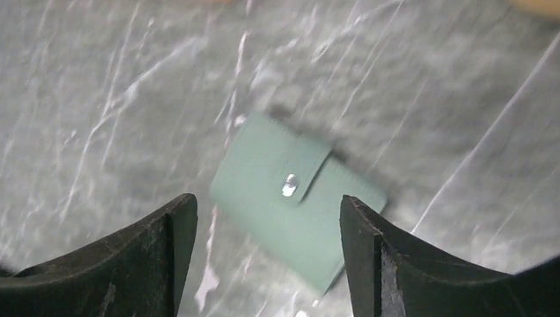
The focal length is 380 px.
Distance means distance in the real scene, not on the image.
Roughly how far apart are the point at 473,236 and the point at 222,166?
16.6 cm

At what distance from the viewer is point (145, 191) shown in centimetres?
32.4

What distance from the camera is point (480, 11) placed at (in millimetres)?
196

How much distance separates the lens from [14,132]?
0.434 metres

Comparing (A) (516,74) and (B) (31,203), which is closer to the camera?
(A) (516,74)

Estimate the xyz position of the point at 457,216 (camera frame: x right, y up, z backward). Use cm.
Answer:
(9.6, -3.1, -20.3)

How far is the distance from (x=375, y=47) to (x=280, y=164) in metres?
0.093

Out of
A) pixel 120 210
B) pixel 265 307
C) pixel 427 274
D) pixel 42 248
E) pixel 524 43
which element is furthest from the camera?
pixel 42 248

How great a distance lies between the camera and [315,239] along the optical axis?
0.234 meters

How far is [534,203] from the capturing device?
0.185m

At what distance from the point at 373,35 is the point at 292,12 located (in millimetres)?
61

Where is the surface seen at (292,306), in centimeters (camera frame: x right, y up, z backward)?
(0.8, -10.0, -25.3)

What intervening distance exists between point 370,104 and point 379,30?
44mm

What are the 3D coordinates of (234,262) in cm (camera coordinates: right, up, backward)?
(-3.4, -7.7, -27.7)

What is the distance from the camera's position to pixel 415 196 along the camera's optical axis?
21.3cm

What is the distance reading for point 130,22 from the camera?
0.333m

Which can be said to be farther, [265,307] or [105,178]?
[105,178]

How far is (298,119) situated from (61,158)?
10.90 inches

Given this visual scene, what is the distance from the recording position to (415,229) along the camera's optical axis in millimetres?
214

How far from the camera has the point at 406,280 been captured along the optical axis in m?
0.071

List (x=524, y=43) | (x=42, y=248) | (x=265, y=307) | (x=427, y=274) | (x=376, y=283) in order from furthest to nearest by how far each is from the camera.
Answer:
1. (x=42, y=248)
2. (x=265, y=307)
3. (x=524, y=43)
4. (x=376, y=283)
5. (x=427, y=274)

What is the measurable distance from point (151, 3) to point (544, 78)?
29.2cm
